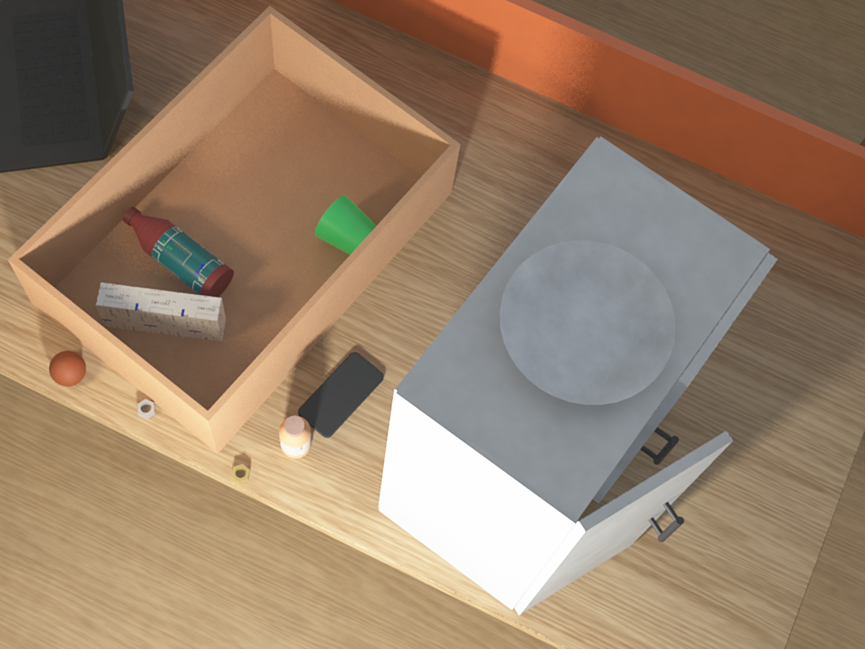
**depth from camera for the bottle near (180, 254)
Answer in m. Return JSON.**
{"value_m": 2.15}

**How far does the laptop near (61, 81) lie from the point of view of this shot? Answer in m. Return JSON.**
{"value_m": 2.31}

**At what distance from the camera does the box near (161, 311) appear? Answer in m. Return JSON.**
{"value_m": 2.08}

